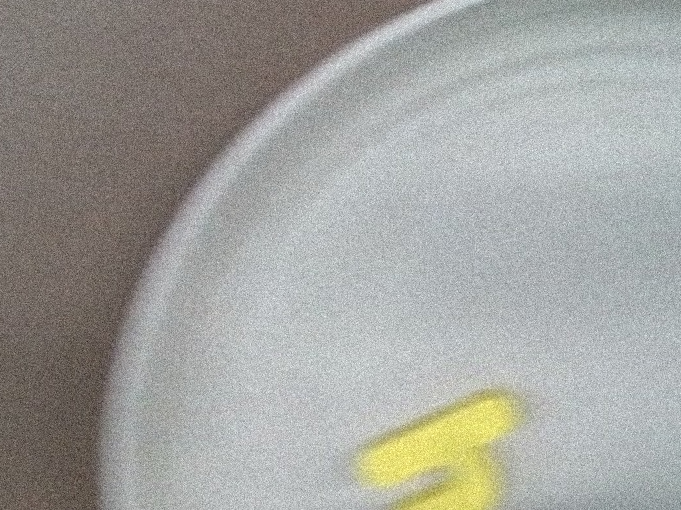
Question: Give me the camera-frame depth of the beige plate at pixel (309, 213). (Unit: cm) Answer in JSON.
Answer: {"estimate_cm": 19.4}

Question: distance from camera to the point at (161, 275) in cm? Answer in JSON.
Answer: {"estimate_cm": 18.5}

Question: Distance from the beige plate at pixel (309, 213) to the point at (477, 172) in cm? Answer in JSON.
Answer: {"estimate_cm": 3.3}

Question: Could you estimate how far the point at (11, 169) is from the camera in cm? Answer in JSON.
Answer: {"estimate_cm": 20.9}

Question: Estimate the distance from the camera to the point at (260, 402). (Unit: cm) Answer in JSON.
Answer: {"estimate_cm": 20.1}

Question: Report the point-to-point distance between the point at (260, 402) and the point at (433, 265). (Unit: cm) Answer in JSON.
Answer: {"estimate_cm": 4.4}

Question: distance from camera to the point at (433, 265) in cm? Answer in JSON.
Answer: {"estimate_cm": 19.9}

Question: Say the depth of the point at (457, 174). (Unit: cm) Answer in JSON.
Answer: {"estimate_cm": 19.5}

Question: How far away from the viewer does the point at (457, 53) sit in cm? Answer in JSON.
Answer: {"estimate_cm": 18.3}

